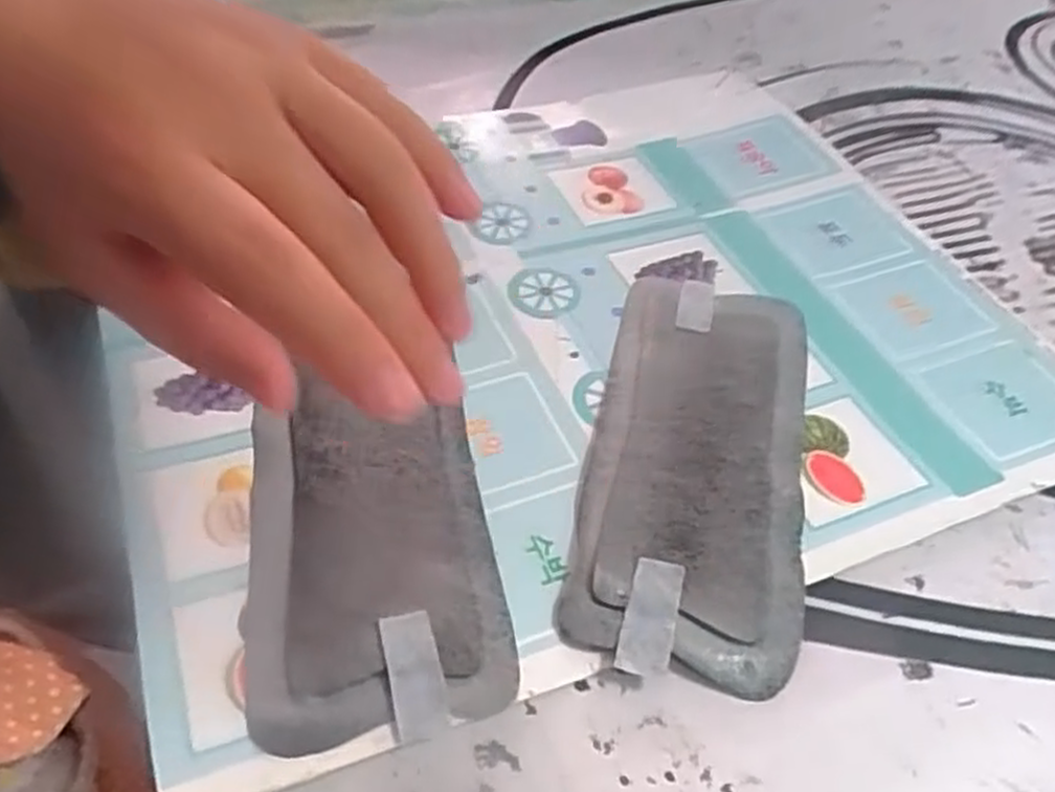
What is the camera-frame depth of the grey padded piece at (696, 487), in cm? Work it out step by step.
Edges: (771, 297), (696, 674)
Real size parallel to the image plane ≈ 17.8 cm
Size in pixels = √((771 − 696)² + (674 − 297)²) = 384 px
Focal length ≈ 820 px
Distance = focal length × real size ÷ size in pixels = 820 × 17.8 ÷ 384 = 38.0 cm
